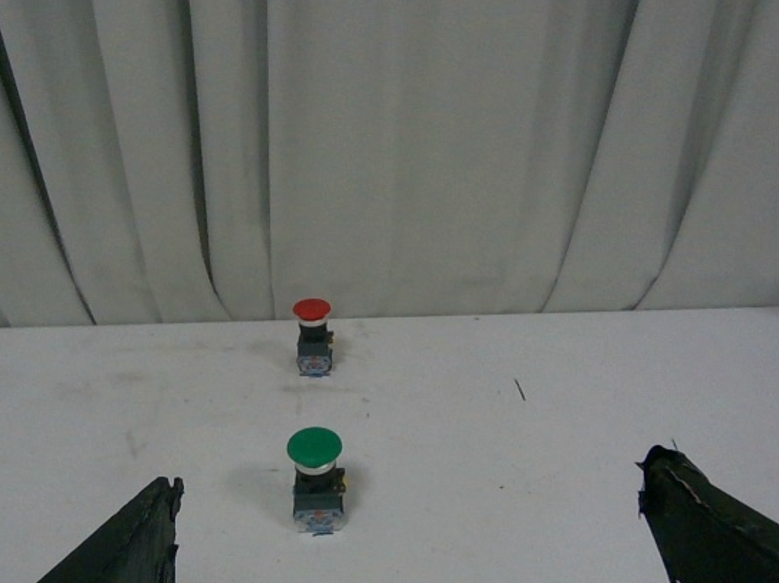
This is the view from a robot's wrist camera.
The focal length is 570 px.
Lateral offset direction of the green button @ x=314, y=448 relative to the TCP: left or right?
The answer is left.
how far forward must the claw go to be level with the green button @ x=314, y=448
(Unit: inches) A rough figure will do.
Close to 9 in.
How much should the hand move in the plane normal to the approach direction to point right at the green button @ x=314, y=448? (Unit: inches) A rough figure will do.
Go 1 in to the left and 7 in down.
